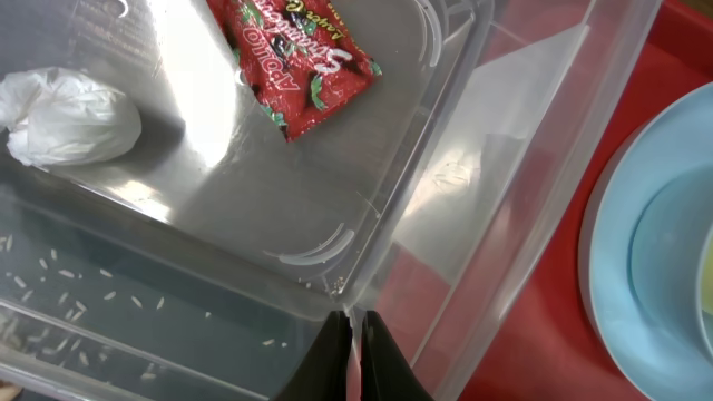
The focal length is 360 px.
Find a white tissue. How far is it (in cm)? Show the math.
Location: (74, 117)
Opposite edges: (60, 68), (77, 164)
Apparent size = √((77 − 60)² + (164 − 68)²) = 97 px
Real size ≈ 3.6 cm
Distance = focal length × real size / apparent size = 360 × 3.6 / 97 = 13.4 cm
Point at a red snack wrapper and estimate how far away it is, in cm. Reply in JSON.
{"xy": [295, 56], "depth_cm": 15.8}
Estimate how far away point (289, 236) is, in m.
0.177
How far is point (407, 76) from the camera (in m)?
0.177
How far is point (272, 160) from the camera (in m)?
0.173
